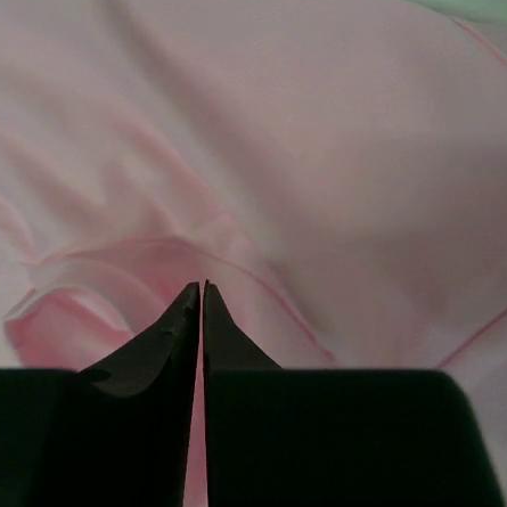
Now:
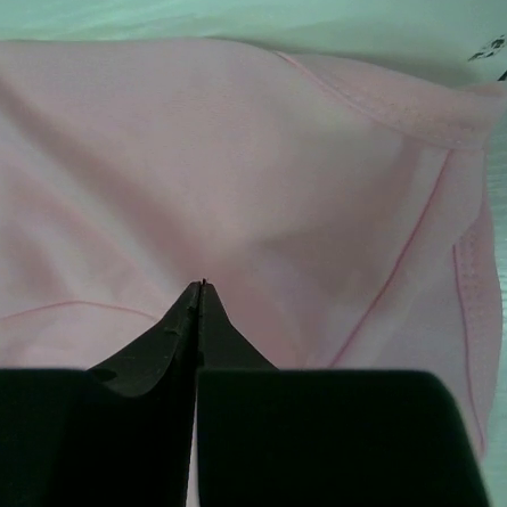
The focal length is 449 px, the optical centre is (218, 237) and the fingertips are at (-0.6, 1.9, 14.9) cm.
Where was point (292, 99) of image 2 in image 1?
[459, 75]
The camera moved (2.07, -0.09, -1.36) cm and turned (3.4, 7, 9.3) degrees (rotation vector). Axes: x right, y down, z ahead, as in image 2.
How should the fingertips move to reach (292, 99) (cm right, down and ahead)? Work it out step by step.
Match in image 1: (459, 75)
Lens distortion: small
With the camera's turn undone = (459, 75) rotated by (-3.4, -7, -9.3) degrees = (364, 82)
Parallax in x = 364 - 292 = 72 px
Pixels from centre = 364 - 218 = 146 px
Depth = (focal length * move right - pixels from centre * move ahead) / parallax = (449 * 2.07 - 146 * (-1.36)) / 72 = (929.43 - (-198.56)) / 72 = 1127.99 / 72 = 15.7 cm
Right of the camera = (x - centre x) * depth / focal length = (292 - 218) * 15.7 / 449 = 2.6 cm
Down from the camera = (y - centre y) * depth / focal length = (99 - 237) * 15.7 / 449 = -4.8 cm
From the fingertips = (right, down, depth) - fingertips = (2.6, -4.8, 15.7) - (-0.6, 1.9, 14.9) = (3.2, -6.7, 0.8) cm
Between the fingers? no
